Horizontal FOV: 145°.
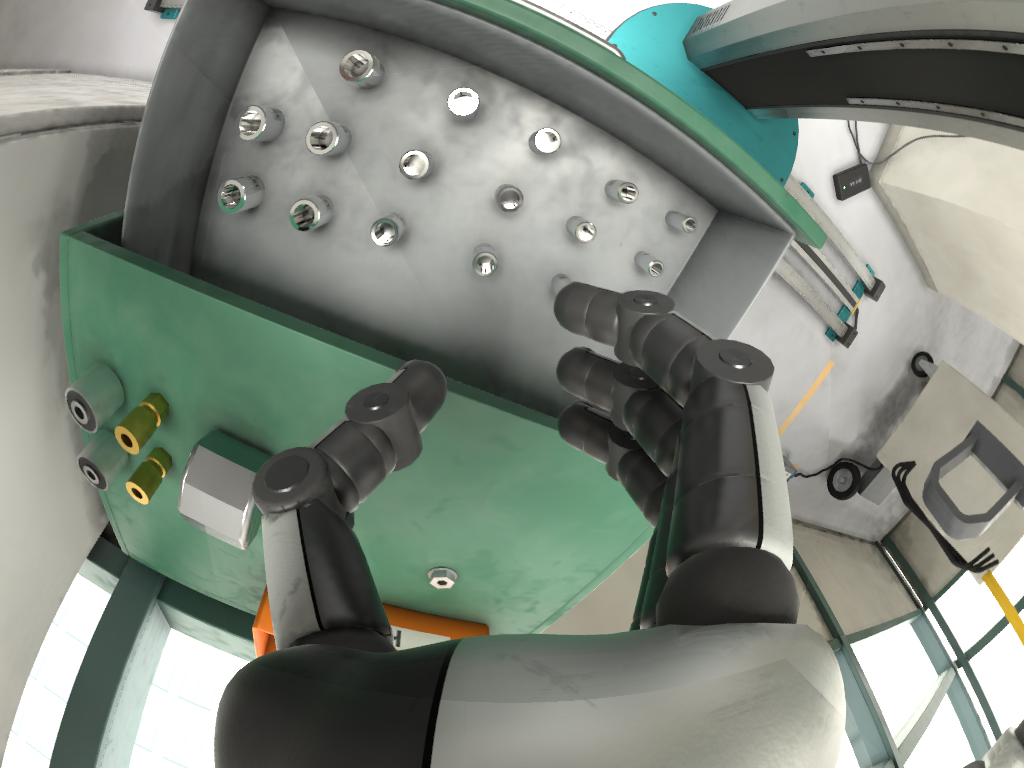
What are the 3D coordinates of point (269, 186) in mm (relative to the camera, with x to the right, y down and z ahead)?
(-214, -174, 284)

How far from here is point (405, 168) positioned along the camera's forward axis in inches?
10.58

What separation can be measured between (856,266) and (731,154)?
47.50 inches

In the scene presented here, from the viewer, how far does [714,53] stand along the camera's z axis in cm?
41.6

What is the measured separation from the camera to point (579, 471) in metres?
0.277

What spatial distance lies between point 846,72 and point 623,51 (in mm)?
353

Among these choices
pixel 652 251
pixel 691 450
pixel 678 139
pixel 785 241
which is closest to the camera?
pixel 691 450

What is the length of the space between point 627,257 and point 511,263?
10.7 cm

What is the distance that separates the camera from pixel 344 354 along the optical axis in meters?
0.217

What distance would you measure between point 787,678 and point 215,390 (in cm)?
29.7

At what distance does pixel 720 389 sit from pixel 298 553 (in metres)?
0.086

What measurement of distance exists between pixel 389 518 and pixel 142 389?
22.0cm

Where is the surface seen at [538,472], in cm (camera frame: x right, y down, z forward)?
(1.8, 6.1, 27.4)

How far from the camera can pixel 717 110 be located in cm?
53.1

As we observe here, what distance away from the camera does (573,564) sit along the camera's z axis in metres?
0.339

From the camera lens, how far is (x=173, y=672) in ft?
32.288

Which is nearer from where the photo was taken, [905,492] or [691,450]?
[691,450]

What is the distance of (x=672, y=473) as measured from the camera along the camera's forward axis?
87 mm

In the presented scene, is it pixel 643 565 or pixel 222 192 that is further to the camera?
pixel 643 565

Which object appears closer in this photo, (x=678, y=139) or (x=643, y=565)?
(x=678, y=139)

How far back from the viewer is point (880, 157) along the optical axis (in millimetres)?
737

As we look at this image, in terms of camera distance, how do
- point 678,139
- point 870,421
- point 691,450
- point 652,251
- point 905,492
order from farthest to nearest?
point 870,421
point 905,492
point 652,251
point 678,139
point 691,450

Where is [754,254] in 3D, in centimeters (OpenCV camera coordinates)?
(19.1, -10.2, 26.9)
